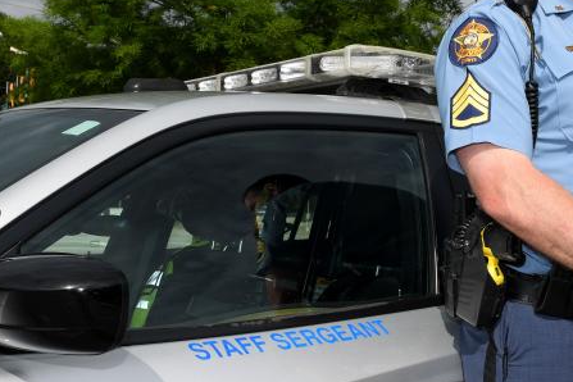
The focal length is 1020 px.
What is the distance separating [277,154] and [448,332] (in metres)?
0.56

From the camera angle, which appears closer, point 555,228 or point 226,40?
point 555,228

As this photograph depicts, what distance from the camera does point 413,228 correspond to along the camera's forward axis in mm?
2430

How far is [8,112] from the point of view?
8.50 feet

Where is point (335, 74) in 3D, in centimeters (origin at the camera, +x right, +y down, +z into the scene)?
(13, -30, 264)

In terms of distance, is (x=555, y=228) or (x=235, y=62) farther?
(x=235, y=62)

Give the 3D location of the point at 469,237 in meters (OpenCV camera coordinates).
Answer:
(0.39, 0.10, 2.15)

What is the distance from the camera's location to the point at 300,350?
6.61 feet

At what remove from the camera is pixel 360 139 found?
2.46m

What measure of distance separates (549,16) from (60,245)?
115cm

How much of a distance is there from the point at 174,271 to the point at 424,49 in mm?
10247

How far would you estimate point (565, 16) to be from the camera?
2.26m

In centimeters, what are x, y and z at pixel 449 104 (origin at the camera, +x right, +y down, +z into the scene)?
(34, -18, 210)

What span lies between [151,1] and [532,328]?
10411mm

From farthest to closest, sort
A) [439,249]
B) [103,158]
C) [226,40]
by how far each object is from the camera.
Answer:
[226,40] > [439,249] > [103,158]

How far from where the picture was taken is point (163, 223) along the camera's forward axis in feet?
6.87

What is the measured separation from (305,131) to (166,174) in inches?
15.9

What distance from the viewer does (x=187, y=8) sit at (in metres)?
11.7

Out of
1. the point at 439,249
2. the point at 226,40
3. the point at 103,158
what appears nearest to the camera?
the point at 103,158

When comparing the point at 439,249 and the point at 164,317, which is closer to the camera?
the point at 164,317

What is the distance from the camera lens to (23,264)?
160 centimetres

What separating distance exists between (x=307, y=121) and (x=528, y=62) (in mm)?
521

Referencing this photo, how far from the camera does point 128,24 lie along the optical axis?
1155 centimetres
